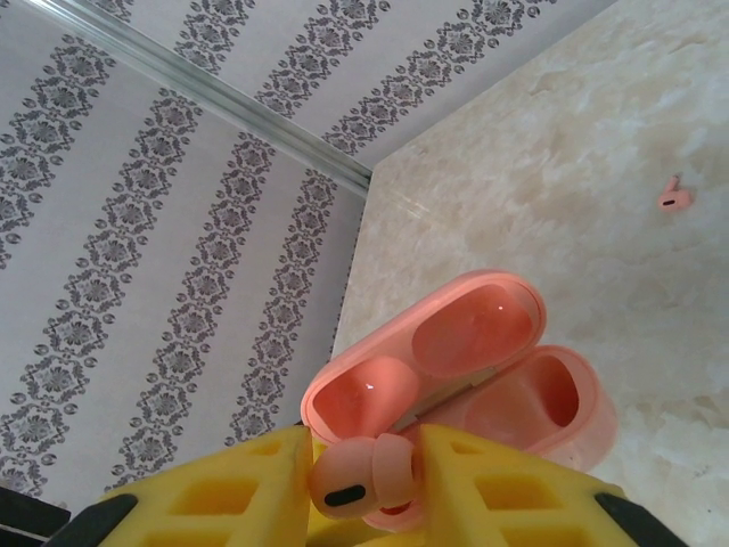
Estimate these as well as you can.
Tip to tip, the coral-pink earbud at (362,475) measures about 2cm.
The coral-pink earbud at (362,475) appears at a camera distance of 8cm.
